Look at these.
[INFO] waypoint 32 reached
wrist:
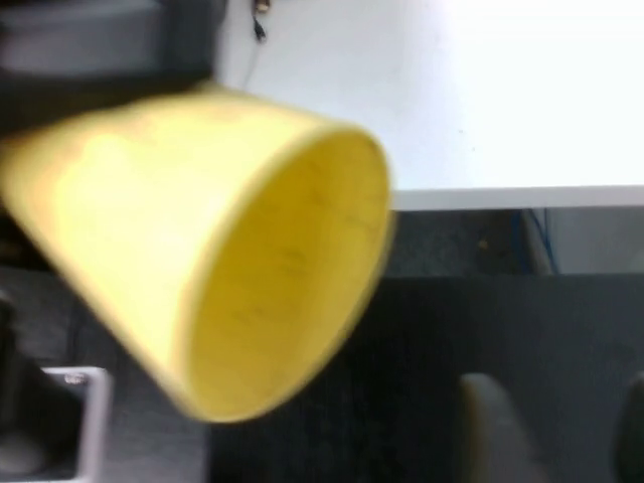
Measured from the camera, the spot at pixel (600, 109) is 64.4 cm away.
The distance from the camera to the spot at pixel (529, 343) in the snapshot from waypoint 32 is 57.7 cm.
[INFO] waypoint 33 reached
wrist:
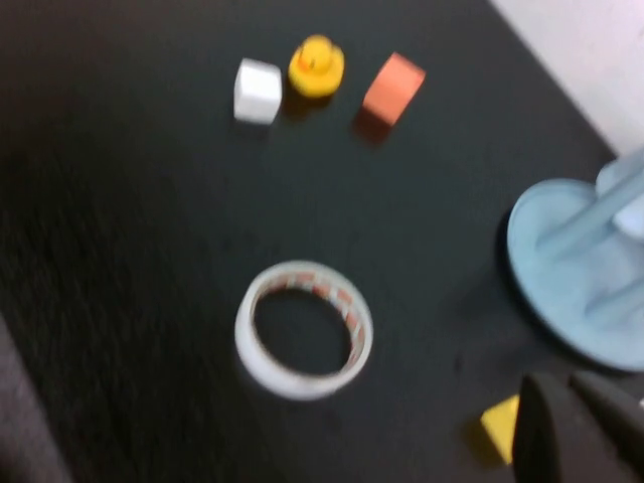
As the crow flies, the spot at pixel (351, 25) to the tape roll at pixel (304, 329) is 32.0 cm.
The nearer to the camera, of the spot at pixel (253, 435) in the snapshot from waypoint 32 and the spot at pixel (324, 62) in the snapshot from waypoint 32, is the spot at pixel (253, 435) in the snapshot from waypoint 32.
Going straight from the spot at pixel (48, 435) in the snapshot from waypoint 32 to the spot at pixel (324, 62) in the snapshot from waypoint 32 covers 48.0 cm.
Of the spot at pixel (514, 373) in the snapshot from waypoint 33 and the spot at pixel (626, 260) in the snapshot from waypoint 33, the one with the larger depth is the spot at pixel (626, 260) in the snapshot from waypoint 33.
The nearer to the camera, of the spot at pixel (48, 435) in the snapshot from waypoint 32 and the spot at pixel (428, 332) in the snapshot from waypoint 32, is the spot at pixel (48, 435) in the snapshot from waypoint 32.
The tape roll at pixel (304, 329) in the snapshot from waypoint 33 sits 39.9 cm from the camera.
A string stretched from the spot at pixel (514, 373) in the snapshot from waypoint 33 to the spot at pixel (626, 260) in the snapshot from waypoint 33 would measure 18.1 cm.
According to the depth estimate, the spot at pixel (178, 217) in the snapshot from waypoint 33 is 40.7 cm from the camera.
